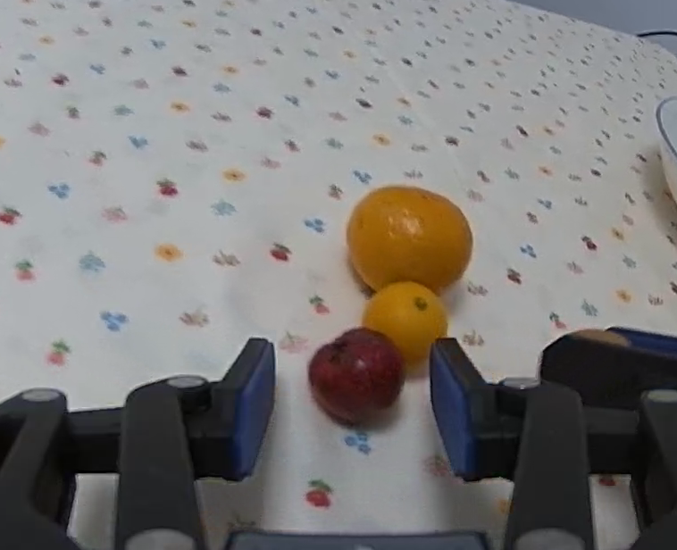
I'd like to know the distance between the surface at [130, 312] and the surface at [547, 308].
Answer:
14.3 centimetres
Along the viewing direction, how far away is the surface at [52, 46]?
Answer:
26.5 centimetres
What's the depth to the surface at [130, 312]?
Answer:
17.7 centimetres
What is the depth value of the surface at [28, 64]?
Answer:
24.8 centimetres
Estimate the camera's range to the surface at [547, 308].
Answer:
23.2 centimetres
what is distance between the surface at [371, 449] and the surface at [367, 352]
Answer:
2.6 centimetres
